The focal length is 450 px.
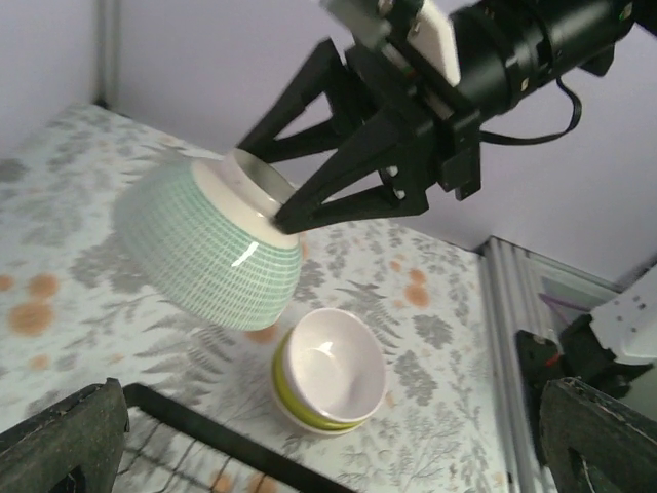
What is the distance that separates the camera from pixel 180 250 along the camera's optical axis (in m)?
0.202

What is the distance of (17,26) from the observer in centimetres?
49.9

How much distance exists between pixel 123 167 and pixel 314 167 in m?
0.298

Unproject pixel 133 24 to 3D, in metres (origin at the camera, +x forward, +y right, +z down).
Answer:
(0.661, -0.294, -0.336)

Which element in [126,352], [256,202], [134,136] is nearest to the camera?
[256,202]

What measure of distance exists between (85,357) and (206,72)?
470mm

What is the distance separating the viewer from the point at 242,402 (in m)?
0.464

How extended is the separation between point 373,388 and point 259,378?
0.129 meters

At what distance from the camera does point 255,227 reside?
21.9 cm

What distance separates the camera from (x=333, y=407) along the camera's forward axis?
0.435 metres

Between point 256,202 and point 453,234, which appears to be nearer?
point 256,202

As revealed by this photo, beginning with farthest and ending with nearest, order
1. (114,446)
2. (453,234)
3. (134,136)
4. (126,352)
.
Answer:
(453,234) > (134,136) > (126,352) > (114,446)

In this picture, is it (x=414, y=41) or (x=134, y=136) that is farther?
(x=134, y=136)

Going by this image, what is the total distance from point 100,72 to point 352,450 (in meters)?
0.672

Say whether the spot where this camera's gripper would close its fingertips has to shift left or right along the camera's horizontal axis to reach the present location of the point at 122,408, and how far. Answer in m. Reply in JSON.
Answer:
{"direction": "left", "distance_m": 0.045}

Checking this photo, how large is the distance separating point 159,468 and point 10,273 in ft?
0.865

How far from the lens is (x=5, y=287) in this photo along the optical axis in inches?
17.91

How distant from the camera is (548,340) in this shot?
68.2cm

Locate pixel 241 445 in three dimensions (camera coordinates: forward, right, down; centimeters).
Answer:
(42.6, -8.4, 19.2)

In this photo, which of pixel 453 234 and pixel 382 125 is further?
pixel 453 234

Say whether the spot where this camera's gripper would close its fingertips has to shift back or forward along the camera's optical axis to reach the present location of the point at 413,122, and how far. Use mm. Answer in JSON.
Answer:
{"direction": "forward", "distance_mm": 96}

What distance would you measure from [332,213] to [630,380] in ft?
1.554

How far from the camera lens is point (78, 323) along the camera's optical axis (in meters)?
0.458

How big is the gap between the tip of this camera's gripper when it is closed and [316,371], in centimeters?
36.5

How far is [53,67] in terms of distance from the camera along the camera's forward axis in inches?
23.30

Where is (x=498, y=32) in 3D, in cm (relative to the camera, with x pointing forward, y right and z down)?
(21.0, 8.0, -10.1)

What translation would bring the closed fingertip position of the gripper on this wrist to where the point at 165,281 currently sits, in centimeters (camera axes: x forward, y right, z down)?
(10.8, -7.5, -1.8)
